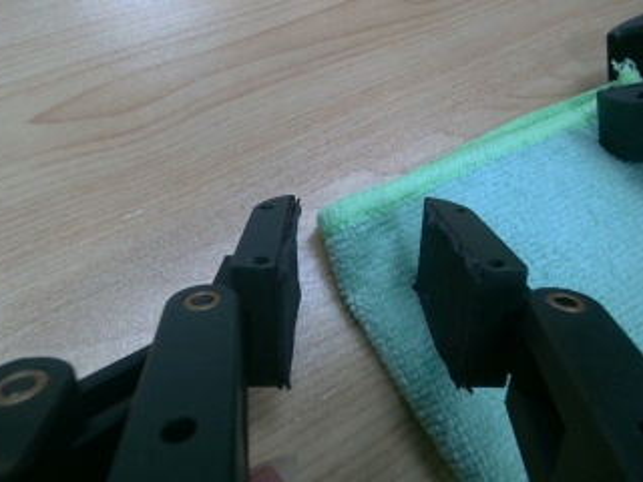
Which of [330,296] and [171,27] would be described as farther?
[171,27]

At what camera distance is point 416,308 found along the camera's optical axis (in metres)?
0.100

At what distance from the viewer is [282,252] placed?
0.266ft

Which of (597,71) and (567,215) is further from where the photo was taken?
(597,71)

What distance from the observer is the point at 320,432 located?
98mm

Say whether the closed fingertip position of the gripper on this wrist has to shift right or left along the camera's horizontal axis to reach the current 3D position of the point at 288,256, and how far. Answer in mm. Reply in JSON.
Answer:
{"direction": "left", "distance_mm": 19}

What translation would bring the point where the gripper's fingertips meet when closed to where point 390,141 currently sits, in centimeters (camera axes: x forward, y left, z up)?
(2.0, -0.8, 3.2)

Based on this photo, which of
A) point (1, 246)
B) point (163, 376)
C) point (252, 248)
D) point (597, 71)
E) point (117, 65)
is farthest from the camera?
point (597, 71)

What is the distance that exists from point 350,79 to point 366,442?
0.343 feet

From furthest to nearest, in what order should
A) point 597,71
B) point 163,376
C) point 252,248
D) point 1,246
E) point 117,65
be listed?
point 597,71 → point 117,65 → point 1,246 → point 252,248 → point 163,376

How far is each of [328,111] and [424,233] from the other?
0.056 metres

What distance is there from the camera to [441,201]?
0.096 meters

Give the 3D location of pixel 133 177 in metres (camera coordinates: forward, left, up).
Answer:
(0.114, 0.049, 0.016)

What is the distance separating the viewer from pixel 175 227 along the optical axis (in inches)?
4.37

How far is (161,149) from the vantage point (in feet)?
0.388

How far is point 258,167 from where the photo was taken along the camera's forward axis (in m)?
0.121

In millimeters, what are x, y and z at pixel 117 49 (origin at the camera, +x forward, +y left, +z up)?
(128, 60, 56)

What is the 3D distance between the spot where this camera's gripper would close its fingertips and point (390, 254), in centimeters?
0.9

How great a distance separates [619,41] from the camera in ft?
0.457

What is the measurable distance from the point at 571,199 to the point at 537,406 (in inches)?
2.85

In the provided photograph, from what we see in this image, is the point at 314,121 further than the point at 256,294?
Yes

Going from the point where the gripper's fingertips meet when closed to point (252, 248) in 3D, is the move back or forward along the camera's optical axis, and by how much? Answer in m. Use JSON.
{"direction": "back", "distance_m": 0.032}

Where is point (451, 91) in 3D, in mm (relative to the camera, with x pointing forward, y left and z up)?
(142, -43, 49)

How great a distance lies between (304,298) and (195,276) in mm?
27

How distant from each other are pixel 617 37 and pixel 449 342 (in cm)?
12.6

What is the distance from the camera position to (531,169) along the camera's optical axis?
0.122 m

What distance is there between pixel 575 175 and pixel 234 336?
10.9 cm
